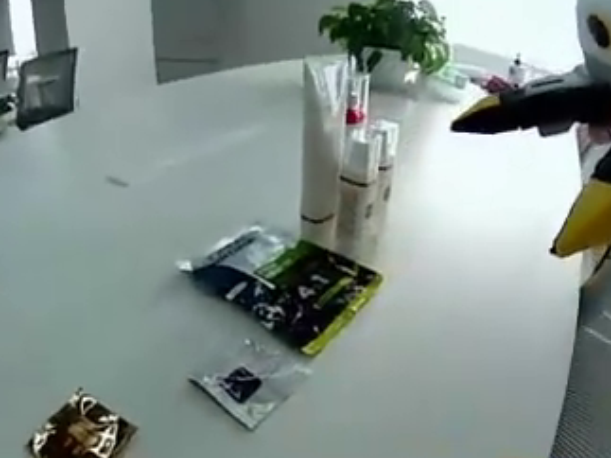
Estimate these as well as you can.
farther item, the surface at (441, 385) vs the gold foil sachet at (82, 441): surface at (441, 385)
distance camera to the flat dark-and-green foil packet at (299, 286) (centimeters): 34
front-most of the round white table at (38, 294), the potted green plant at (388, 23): round white table
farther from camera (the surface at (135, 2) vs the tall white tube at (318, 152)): surface at (135, 2)
